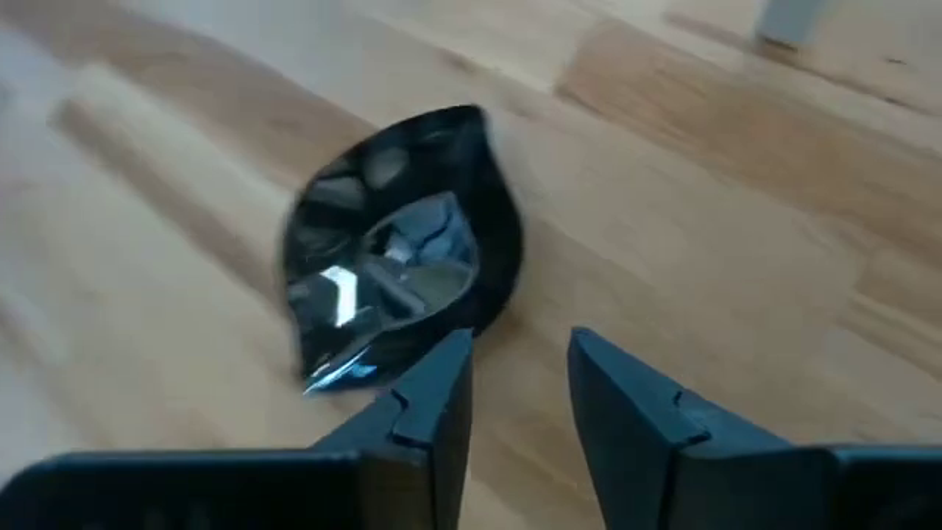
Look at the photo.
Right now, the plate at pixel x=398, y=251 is 7.4 centimetres from the gripper tips.
